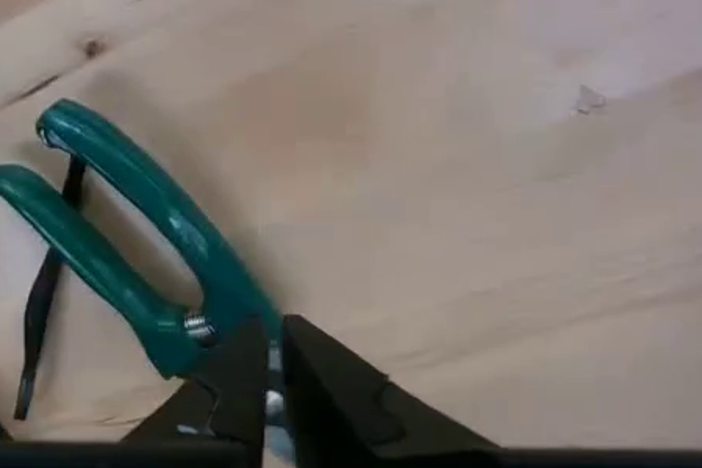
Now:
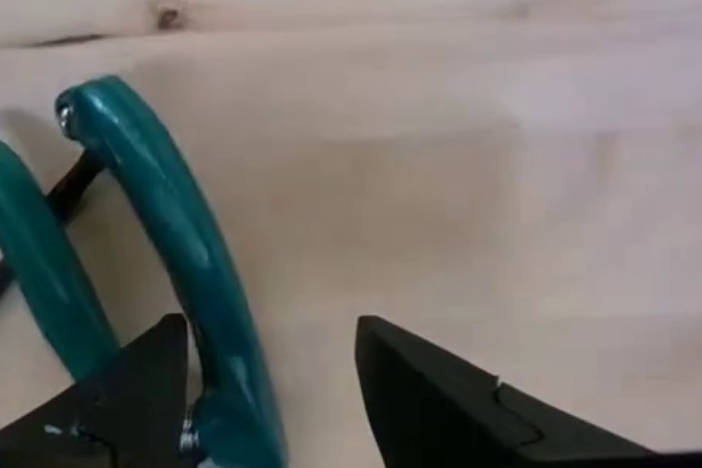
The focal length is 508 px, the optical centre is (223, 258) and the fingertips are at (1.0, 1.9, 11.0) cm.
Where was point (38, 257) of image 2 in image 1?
[74, 240]
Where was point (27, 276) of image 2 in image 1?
[70, 255]
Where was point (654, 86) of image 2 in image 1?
out of view
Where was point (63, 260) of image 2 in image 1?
[89, 236]
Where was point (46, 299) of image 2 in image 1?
[90, 268]
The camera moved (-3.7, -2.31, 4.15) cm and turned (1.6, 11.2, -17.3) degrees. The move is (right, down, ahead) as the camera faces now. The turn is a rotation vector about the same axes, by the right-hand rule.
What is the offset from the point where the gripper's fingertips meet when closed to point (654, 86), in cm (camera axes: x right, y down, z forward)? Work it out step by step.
Match in image 1: out of view, so can't triangulate
Depth by eye ≈ 10.1 cm
Right of the camera ≈ 8.7 cm
Down from the camera ≈ -3.5 cm
Offset = (right, down, depth) - fingertips = (8.7, -3.5, 10.1) - (1.0, 1.9, 11.0) = (7.7, -5.4, -0.9) cm
Is that point where the fingertips would close? no
